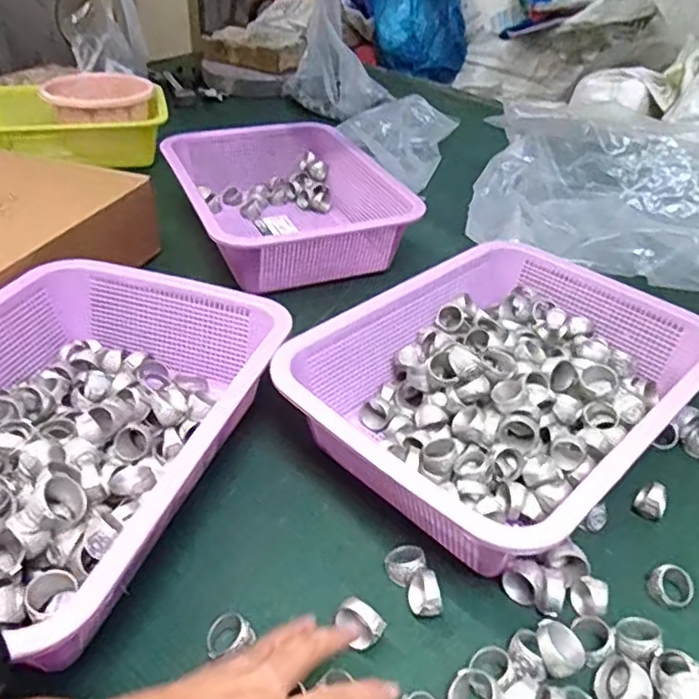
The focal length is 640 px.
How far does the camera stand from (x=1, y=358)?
482 mm

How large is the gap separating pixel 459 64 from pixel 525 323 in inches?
60.77

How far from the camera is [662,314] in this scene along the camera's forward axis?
0.520 m

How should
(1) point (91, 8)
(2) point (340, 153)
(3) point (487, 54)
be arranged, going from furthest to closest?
1. (3) point (487, 54)
2. (1) point (91, 8)
3. (2) point (340, 153)

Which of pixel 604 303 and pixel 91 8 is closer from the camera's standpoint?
pixel 604 303

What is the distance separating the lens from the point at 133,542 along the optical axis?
314 millimetres

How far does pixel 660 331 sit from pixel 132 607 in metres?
0.440

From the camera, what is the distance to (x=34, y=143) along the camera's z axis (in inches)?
31.21

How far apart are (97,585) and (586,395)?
36.0 centimetres

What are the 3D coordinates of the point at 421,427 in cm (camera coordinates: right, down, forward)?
(5.4, 5.8, 47.0)

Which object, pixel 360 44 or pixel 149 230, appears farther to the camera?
pixel 360 44

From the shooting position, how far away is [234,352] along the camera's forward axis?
511 mm

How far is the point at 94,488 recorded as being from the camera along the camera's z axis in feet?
1.215

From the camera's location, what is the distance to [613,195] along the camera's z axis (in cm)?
84.8

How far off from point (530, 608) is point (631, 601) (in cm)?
6.8

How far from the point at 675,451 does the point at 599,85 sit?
143.3cm

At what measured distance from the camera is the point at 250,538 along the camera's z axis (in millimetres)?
414

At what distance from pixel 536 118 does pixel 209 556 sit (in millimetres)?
741

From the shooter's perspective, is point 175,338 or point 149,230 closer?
point 175,338

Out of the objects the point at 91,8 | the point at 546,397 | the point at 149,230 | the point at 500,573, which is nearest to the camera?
the point at 500,573

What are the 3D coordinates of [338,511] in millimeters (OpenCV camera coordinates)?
(-8, 113, 442)

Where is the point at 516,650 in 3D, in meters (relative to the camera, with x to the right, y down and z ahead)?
(0.091, 0.165, 0.348)

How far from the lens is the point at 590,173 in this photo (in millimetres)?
878
